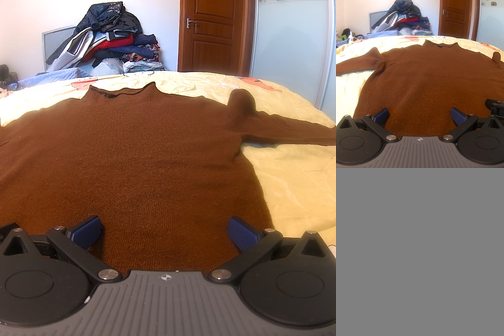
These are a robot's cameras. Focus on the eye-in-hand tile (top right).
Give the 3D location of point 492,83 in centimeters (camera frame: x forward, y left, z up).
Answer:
(20.3, -19.2, 0.4)

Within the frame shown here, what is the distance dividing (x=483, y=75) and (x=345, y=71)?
0.409 meters

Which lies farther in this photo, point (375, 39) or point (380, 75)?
point (375, 39)

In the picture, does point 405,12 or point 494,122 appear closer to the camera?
point 494,122

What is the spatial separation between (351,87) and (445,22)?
2.502 metres

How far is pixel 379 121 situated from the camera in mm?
104

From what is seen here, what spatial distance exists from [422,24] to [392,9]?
698 millimetres

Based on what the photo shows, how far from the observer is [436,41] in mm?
505

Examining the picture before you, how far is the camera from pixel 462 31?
2.128 m

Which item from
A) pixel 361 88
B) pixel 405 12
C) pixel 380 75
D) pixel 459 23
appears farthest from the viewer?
pixel 459 23

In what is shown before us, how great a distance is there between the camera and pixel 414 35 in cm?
179.6

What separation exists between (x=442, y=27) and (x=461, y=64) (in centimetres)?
229.0

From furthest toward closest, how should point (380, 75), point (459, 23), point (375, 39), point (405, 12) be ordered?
point (459, 23), point (405, 12), point (375, 39), point (380, 75)

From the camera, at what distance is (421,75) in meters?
0.219

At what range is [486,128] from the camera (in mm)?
60

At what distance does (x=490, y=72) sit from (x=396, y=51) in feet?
1.111

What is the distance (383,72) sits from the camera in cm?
23.2

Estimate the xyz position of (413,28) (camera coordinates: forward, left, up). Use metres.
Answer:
(1.738, 0.127, 1.135)

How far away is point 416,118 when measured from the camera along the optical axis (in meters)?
0.133

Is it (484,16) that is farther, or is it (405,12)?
(405,12)

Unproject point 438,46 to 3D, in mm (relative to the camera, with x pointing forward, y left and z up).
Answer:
(401, -80, 164)

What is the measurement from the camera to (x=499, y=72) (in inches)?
9.56

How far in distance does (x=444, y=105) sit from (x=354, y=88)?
196 mm
